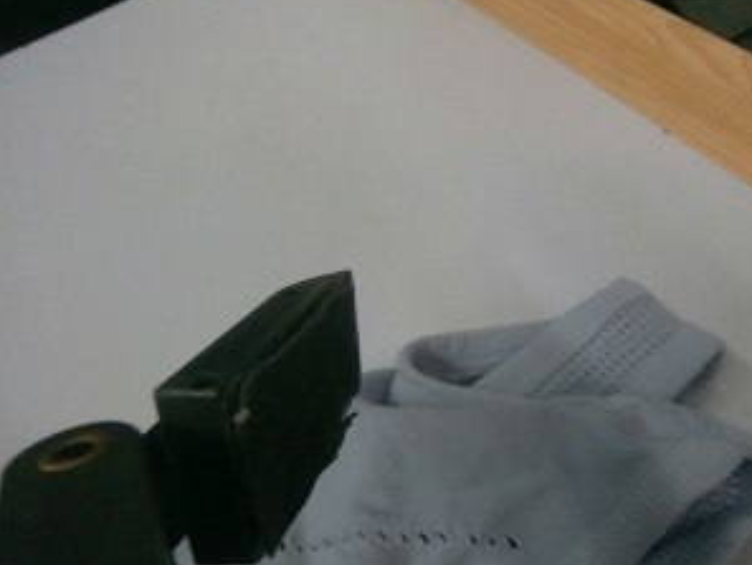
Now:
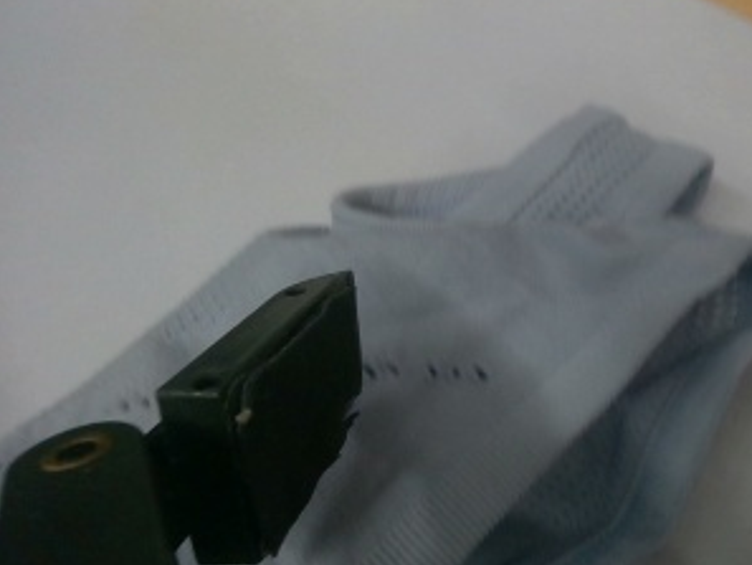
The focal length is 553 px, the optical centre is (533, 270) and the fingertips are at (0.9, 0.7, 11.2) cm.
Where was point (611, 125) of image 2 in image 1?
[644, 300]
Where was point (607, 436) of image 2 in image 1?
out of view
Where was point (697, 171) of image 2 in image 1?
[711, 356]
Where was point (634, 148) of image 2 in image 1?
[661, 325]
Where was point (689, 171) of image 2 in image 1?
[704, 355]
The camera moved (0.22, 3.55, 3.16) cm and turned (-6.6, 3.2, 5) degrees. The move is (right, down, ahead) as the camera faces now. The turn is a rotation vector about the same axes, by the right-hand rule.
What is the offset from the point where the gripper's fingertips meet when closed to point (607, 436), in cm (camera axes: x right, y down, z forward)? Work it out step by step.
In image 1: out of view, so can't triangulate
Depth by eye ~ 12.9 cm
Right of the camera = (x - centre x) * depth / focal length = (607 - 533) * 12.9 / 553 = 1.7 cm
Down from the camera = (y - centre y) * depth / focal length = (436 - 270) * 12.9 / 553 = 3.9 cm
Offset = (right, down, depth) - fingertips = (1.7, 3.9, 12.9) - (0.9, 0.7, 11.2) = (0.8, 3.2, 1.7) cm
Between the fingers? no
